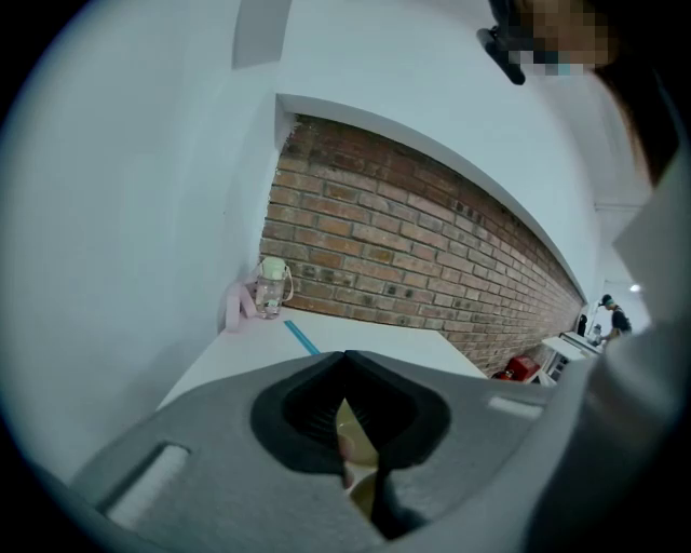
Depth to the spot at pixel (336, 272), please. No need to be exact.
Answer:
About 58 cm
The spot at pixel (272, 147) or the spot at pixel (263, 136): which one is farther away from the camera?
Answer:
The spot at pixel (272, 147)
Estimate depth: the spot at pixel (348, 214). No need to be exact.
Answer:
About 54 cm
What is the distance between the camera and the spot at pixel (282, 146)? No need to be exact.
Answer:
About 45 cm
Of the spot at pixel (238, 338) and the spot at pixel (262, 265), which one is farther from the camera?
Answer:
The spot at pixel (262, 265)
Checking: how far is the spot at pixel (263, 136) from the spot at pixel (336, 272)? No need to be exact.
Answer:
About 49 cm
what is distance between the spot at pixel (238, 338) and the spot at pixel (282, 146)
No need to be exact.
Answer:
About 61 cm
